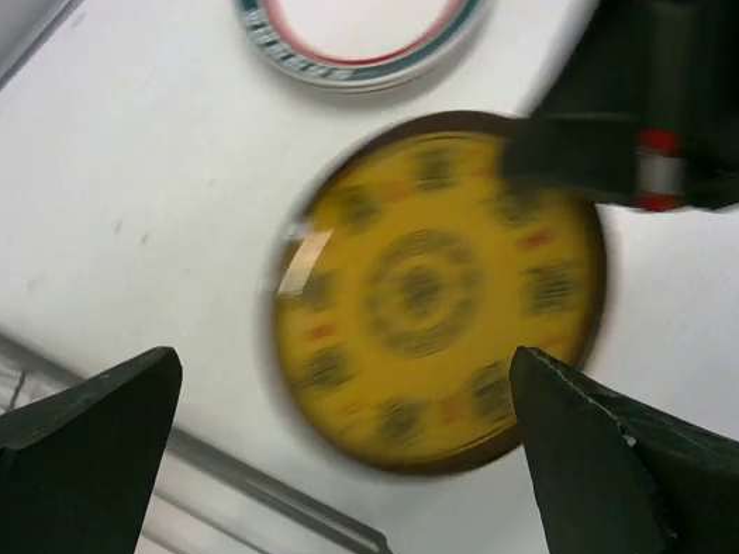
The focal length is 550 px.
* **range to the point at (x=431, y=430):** 22 centimeters
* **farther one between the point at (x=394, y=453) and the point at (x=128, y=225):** The point at (x=128, y=225)
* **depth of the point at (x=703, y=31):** 12 centimeters
